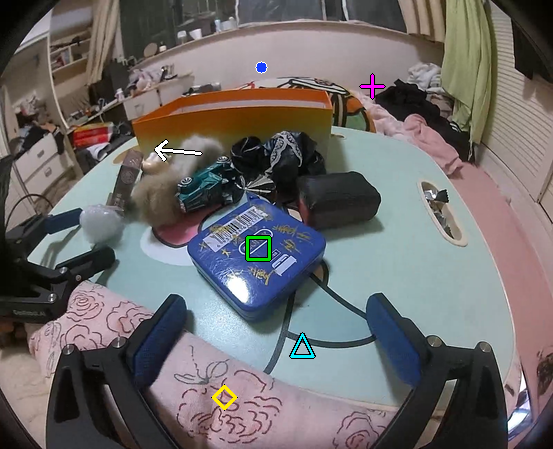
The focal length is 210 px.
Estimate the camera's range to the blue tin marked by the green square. The blue tin marked by the green square sits about 11.8 cm away.
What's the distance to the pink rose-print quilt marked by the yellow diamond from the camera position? About 6.7 cm.
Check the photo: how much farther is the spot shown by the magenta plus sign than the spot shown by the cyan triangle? About 94.8 cm.
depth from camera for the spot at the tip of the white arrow It's 21.3 cm away.
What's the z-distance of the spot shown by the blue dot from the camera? Looks like 114.3 cm.
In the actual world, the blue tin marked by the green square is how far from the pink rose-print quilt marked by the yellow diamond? Somewhere around 7.9 cm.
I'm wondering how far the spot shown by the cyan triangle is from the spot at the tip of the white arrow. Estimated: 25.2 cm.
